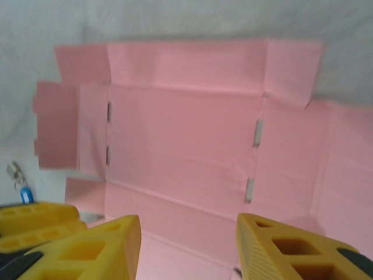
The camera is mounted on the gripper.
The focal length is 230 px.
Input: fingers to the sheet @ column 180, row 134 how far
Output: Approx. 11 cm
